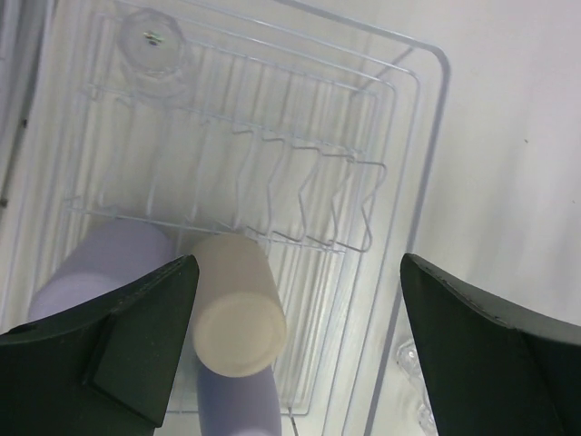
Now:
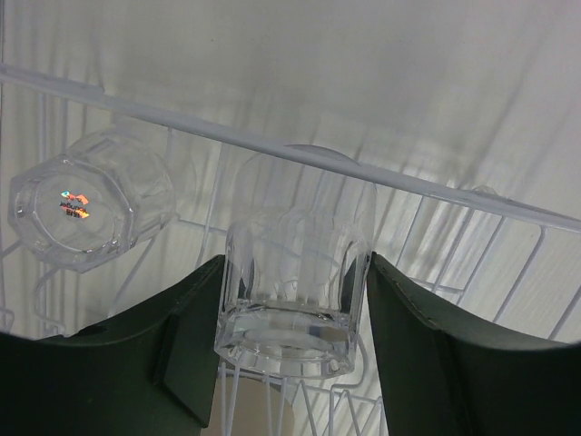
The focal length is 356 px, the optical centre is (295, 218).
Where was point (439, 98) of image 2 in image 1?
[331, 43]
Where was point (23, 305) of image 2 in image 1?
[33, 208]
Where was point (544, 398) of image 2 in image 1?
on the gripper
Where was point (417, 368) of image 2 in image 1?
on the gripper
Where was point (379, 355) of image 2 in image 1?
on the gripper
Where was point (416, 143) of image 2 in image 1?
[322, 68]
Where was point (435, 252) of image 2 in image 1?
[345, 138]
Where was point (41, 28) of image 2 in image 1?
out of view
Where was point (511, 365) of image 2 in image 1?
on the gripper
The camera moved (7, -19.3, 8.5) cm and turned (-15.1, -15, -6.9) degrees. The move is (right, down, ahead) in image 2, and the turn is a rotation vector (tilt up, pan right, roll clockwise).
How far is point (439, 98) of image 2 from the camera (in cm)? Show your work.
Match in image 1: (331, 43)
Lens distortion: small
With the camera's turn undone = (331, 43) rotated by (15.1, 15, 6.9) degrees = (483, -103)
Disparity in y = -103 - 98 = -201 px
Pixels from centre = -103 - 218 = -321 px
Depth = (focal length * move down - pixels from centre * move ahead) / disparity = (356 * (-19.3) - (-321) * 8.5) / (-201) = (-6870.8 - (-2728.5)) / (-201) = -4142.3 / (-201) = 20.6 cm
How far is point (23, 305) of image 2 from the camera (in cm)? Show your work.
Match in image 1: (33, 208)
Lens distortion: small
With the camera's turn undone = (33, 208) rotated by (15.1, 15, 6.9) degrees = (155, 95)
Disparity in y = 95 - 305 = -210 px
Pixels from centre = 95 - 218 = -123 px
Depth = (focal length * move down - pixels from centre * move ahead) / disparity = (356 * (-19.3) - (-123) * 8.5) / (-210) = (-6870.8 - (-1045.5)) / (-210) = -5825.3 / (-210) = 27.7 cm
